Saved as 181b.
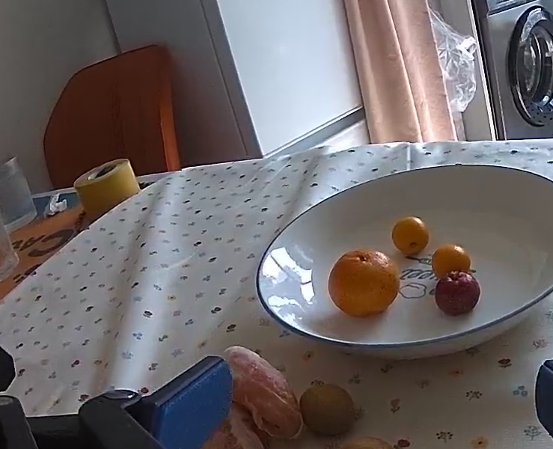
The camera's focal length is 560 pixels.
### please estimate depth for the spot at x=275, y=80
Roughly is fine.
Roughly 118 cm.

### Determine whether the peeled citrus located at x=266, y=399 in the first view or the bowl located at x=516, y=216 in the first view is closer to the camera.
The peeled citrus.

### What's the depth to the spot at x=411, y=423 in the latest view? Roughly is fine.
Roughly 25 cm.

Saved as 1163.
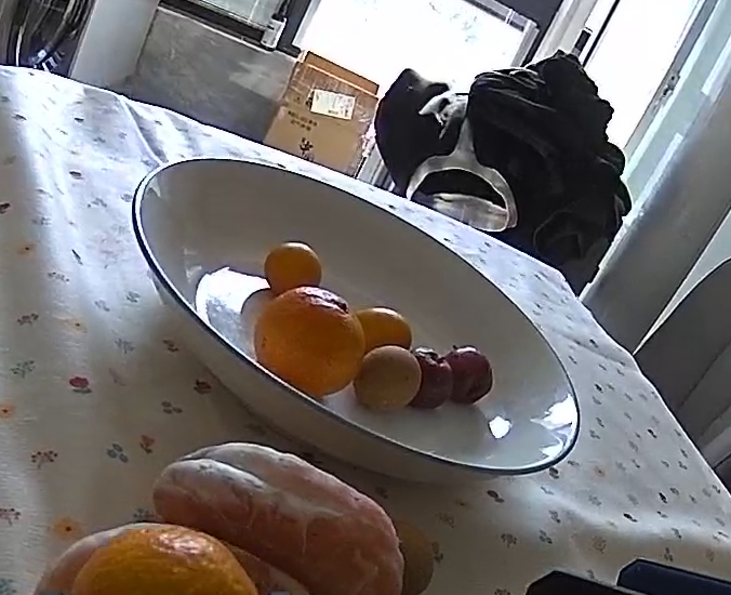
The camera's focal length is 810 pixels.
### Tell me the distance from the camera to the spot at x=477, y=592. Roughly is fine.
Roughly 27 cm.

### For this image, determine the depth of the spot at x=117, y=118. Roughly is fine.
Roughly 47 cm.

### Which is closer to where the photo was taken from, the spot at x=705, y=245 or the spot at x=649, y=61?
The spot at x=705, y=245.

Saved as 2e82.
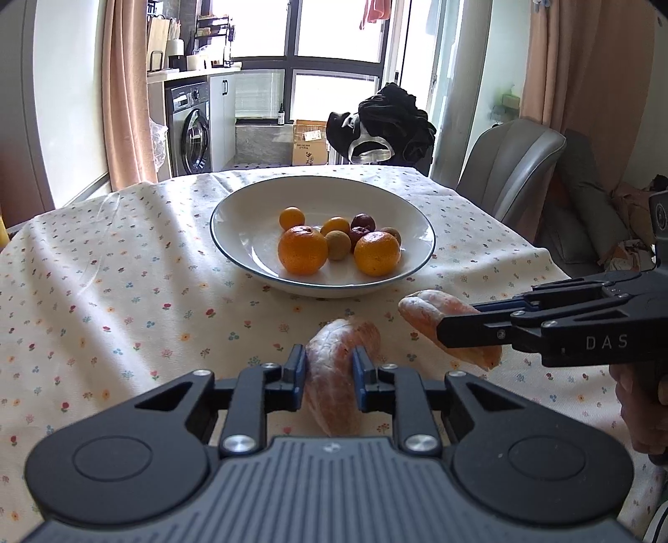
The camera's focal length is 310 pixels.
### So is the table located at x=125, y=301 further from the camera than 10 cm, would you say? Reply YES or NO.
YES.

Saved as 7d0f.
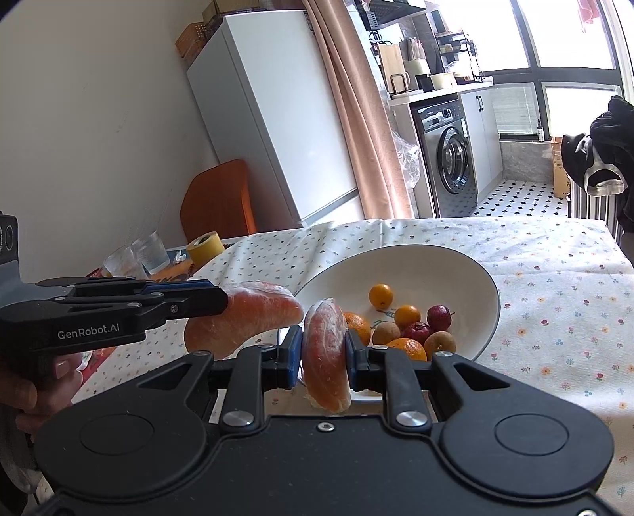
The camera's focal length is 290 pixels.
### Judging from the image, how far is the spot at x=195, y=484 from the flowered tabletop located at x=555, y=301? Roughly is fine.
Roughly 31 cm.

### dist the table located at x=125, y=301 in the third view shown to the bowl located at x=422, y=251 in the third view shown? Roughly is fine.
Roughly 26 cm.

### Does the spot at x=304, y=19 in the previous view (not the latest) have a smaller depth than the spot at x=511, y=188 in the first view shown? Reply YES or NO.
NO.

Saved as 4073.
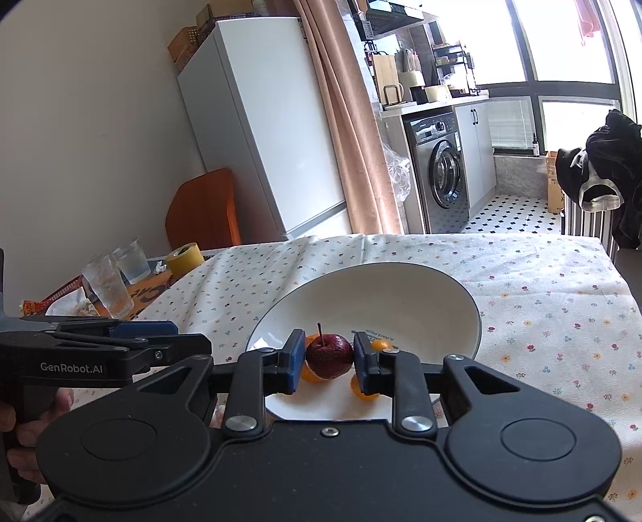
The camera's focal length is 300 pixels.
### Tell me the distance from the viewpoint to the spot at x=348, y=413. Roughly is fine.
Roughly 21 cm.

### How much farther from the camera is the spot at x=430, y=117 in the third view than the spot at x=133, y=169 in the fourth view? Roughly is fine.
28 cm.

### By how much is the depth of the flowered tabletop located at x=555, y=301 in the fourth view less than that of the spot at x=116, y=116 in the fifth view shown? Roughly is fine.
76 cm.

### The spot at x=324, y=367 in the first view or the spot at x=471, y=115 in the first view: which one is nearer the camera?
The spot at x=324, y=367 in the first view.

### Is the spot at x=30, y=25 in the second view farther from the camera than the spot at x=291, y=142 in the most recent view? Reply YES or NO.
YES.

